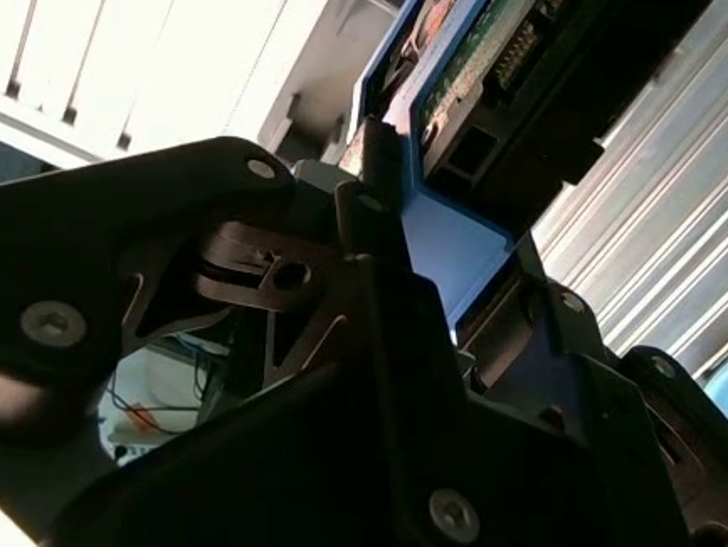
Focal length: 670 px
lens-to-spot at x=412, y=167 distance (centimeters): 13.5
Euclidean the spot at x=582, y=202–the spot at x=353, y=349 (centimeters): 43.7
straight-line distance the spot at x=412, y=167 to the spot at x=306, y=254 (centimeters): 3.8
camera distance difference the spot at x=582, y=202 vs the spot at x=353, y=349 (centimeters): 40.0
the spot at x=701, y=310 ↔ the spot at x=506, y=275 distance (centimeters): 47.5
